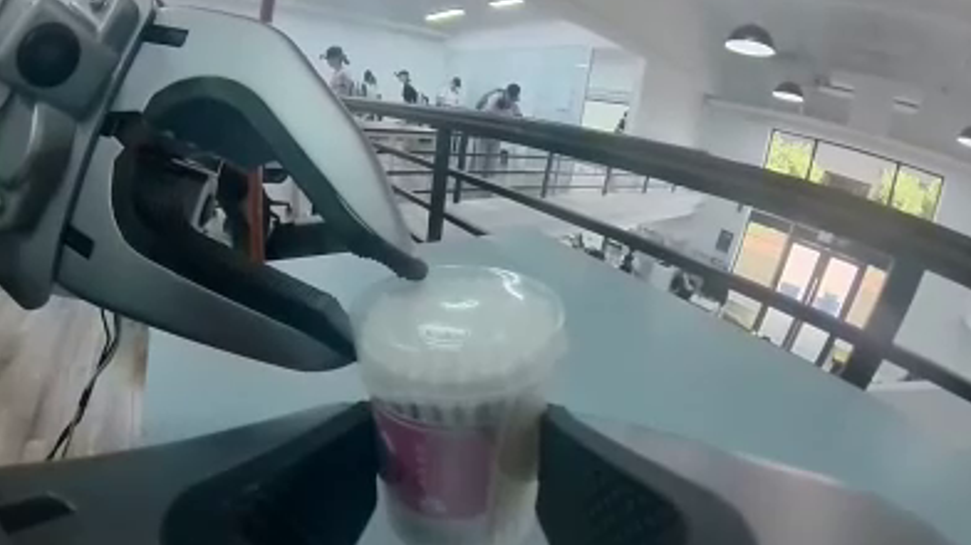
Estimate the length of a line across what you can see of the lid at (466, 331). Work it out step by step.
Actual size ≈ 5.2 cm
Edge pixels: (357, 331), (561, 331)
Size in the image = 561 − 357 = 204 px
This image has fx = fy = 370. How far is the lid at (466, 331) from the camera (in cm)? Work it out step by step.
Depth = focal length × actual size ÷ size in the image = 370 × 5.2 ÷ 204 = 9.4 cm
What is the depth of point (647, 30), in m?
4.502
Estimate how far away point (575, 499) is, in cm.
7.2
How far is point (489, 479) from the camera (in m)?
0.084
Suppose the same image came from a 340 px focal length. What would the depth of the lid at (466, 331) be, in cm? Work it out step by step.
Depth = focal length × actual size ÷ size in the image = 340 × 5.2 ÷ 204 = 8.7 cm
